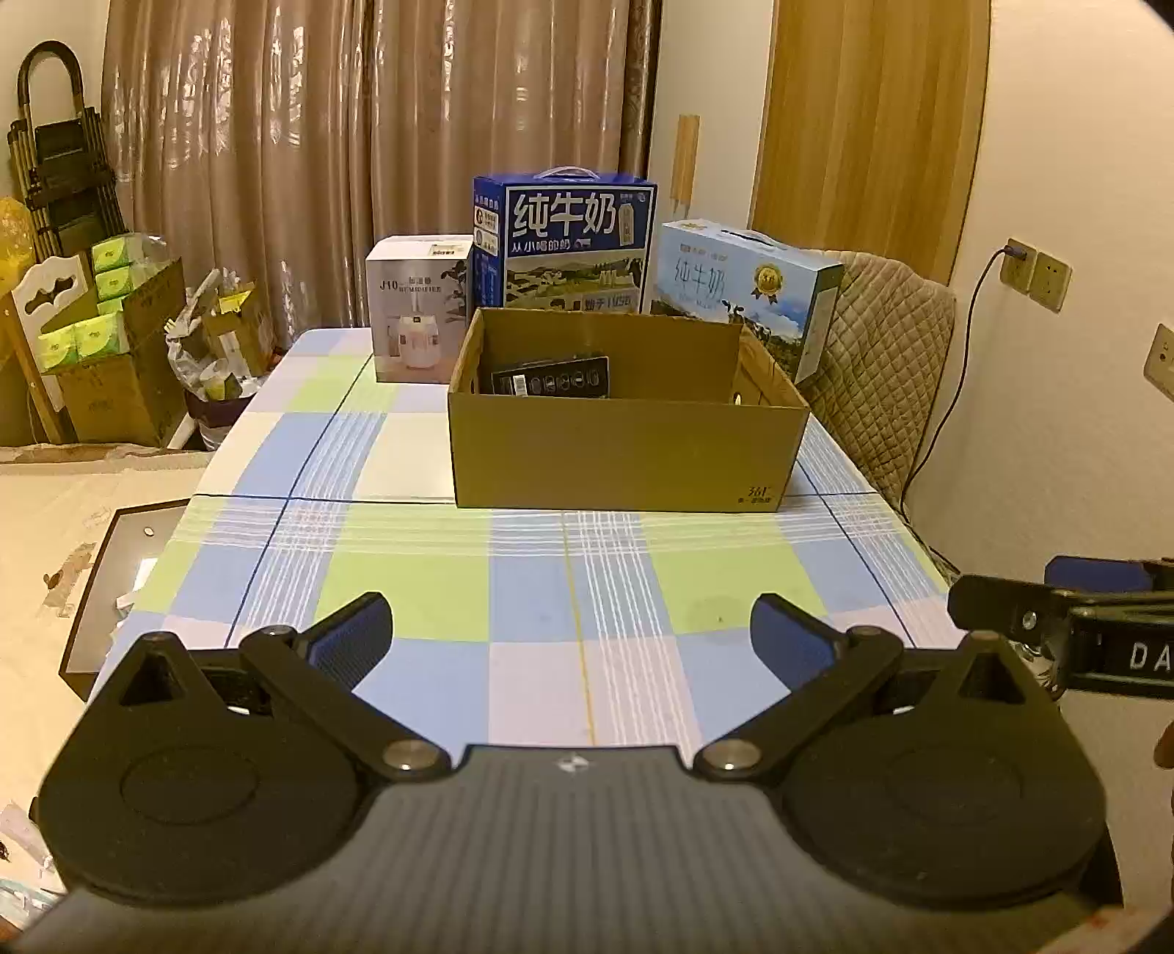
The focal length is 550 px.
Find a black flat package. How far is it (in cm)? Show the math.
Position in the image: (551, 379)
Edge pixels: (490, 376), (609, 376)
Size in the image = 609 − 490 = 119 px
Real size ≈ 13.1 cm
Depth = focal length × real size / size in the image = 550 × 13.1 / 119 = 60.5 cm
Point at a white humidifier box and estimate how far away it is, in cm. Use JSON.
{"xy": [415, 312], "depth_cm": 66.9}
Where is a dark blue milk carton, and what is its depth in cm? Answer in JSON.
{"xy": [566, 243], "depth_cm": 64.7}
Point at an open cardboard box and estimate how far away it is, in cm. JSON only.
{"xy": [624, 452], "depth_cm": 49.8}
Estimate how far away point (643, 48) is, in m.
1.25
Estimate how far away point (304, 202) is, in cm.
143.4
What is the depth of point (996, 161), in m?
0.71
